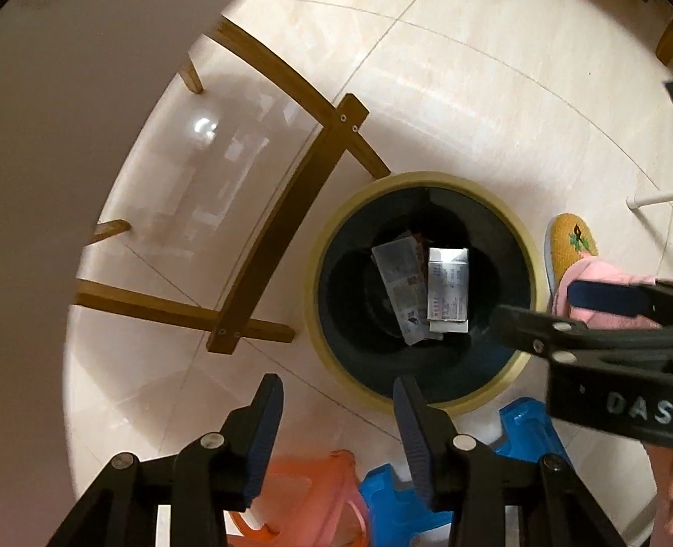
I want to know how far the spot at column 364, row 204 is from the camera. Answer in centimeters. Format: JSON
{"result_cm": 29.3}

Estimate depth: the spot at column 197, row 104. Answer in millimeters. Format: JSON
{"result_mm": 618}

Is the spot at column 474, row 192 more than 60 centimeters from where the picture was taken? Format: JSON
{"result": false}

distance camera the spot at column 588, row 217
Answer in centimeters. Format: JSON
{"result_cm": 44.1}

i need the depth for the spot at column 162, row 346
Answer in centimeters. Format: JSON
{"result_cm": 62.3}

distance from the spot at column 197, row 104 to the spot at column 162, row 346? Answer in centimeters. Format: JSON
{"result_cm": 57.9}

